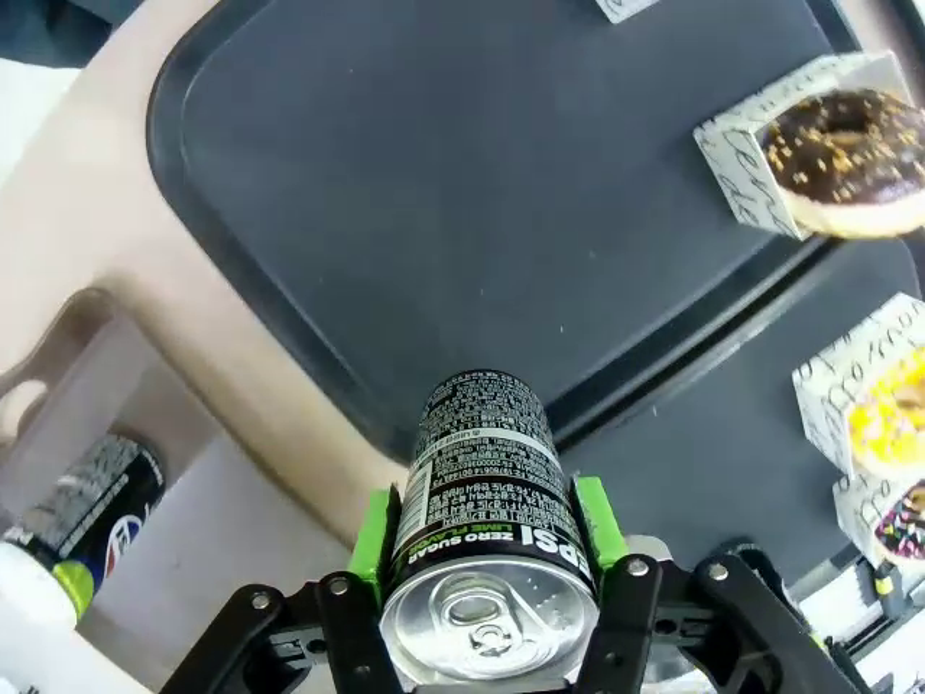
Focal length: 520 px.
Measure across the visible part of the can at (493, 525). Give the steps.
Actual size ≈ 4.1 cm
Endpoints: (397, 529), (575, 523)
Size in pixels = √((575 - 397)² + (529 - 523)²) = 178 px
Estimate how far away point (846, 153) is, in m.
0.15
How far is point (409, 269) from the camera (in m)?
0.24
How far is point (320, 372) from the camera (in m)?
0.25
